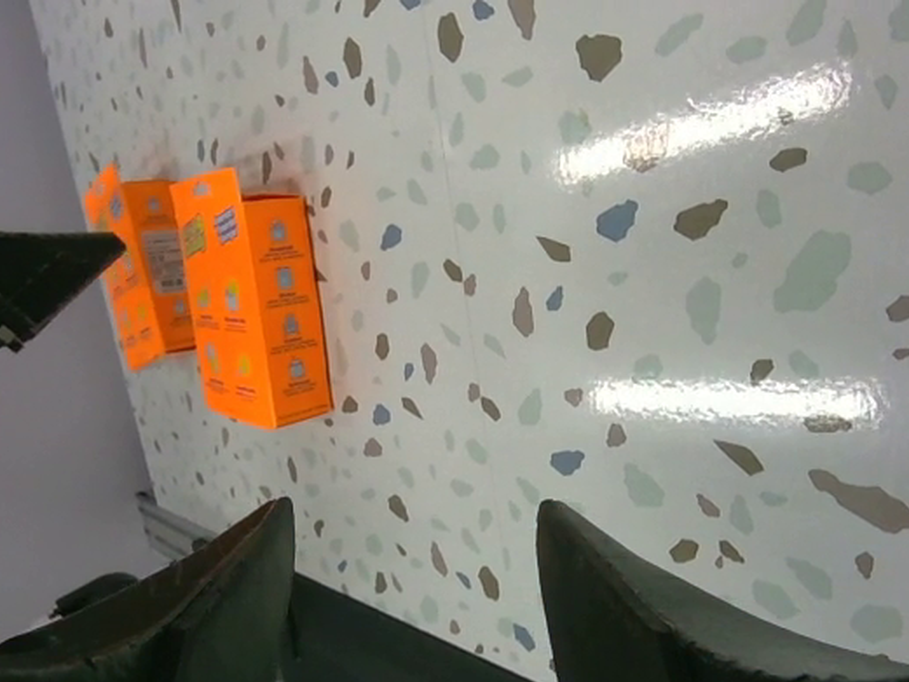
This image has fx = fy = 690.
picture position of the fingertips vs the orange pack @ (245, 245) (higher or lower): Lower.
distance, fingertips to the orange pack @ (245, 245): 27.8 cm.
